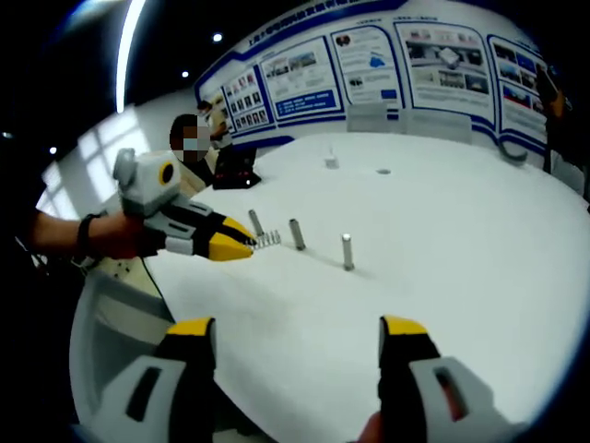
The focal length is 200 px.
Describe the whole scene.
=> A large white table stands in a room whose curved far wall is covered with blue and white display panels. A hand reaches in from the left holding a white, grey and yellow gripper by a coil spring and some small upright pegs, and a person sits by a dark laptop behind it. The jaws of the camera's own gripper, with yellow tips, show at the bottom.
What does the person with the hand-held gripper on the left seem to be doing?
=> They seem to be using the gripper to move a spring near some upright pegs.
What is the direct line distance between pixel (147, 134) and the bare pin at (348, 252), in mm?
=> 4737 mm
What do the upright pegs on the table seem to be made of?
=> Shiny metal, by the look of them.
